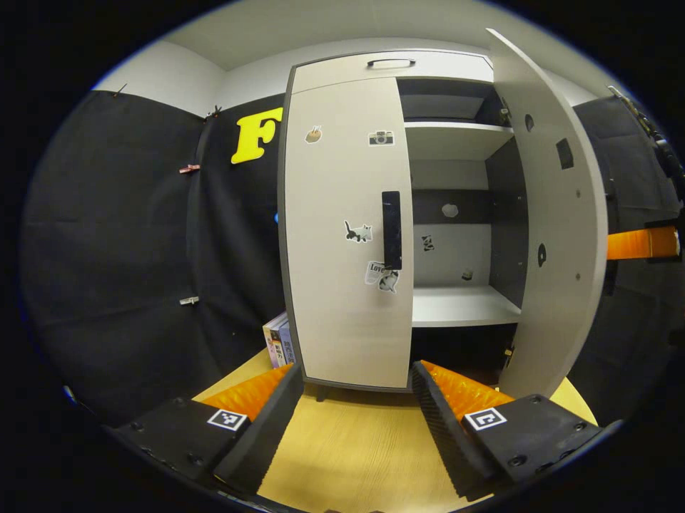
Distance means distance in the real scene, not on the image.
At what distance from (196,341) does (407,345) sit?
3.482 feet

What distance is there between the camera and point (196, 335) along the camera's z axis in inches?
36.75

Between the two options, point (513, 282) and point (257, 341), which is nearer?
point (513, 282)

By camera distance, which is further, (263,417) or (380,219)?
(380,219)

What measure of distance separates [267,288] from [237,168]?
64.5 cm

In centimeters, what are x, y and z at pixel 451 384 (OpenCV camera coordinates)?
(6.0, 8.2, 9.8)

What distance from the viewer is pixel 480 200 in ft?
1.913

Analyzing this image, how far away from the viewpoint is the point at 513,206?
41.5 centimetres

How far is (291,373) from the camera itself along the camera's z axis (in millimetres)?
126

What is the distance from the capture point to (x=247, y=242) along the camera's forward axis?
95.0cm

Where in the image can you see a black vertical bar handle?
[392,229]

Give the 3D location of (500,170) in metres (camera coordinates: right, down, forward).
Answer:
(0.405, -0.258, 0.450)

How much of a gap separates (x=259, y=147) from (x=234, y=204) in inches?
12.66

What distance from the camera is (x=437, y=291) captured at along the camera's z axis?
60.5cm

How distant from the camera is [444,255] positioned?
64.6 cm

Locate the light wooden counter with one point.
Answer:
(358, 449)

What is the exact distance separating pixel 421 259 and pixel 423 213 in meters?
0.161

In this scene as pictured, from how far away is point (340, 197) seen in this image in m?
0.423

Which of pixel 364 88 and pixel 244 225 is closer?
pixel 364 88
